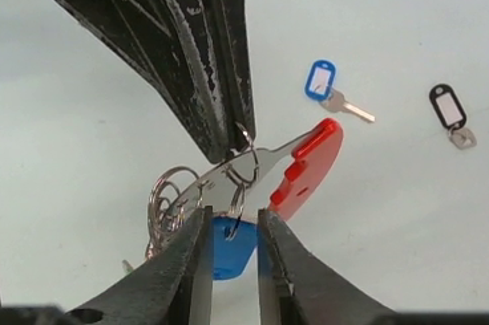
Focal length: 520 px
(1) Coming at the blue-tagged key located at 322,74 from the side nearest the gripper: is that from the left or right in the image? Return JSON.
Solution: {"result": "left"}
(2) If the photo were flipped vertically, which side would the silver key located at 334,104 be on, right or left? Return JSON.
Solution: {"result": "right"}
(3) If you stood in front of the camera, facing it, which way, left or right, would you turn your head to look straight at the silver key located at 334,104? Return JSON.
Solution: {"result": "left"}
